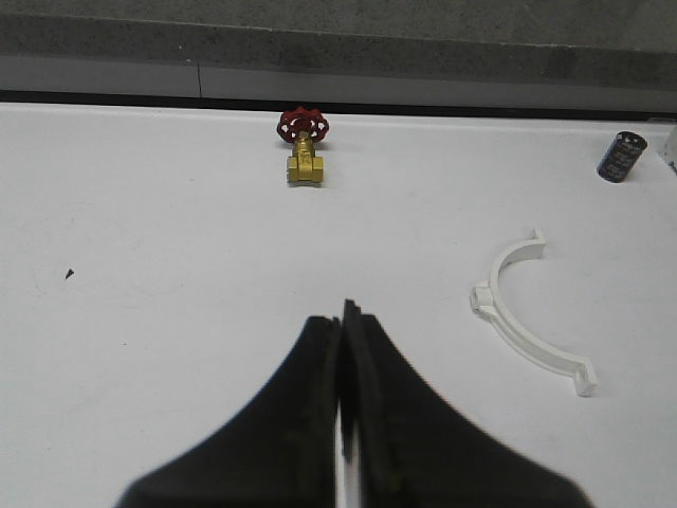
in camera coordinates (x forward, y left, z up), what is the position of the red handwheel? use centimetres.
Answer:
(51.5, 3.9, 10.8)
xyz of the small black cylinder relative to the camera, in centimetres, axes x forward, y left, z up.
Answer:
(51.4, -28.4, 8.3)
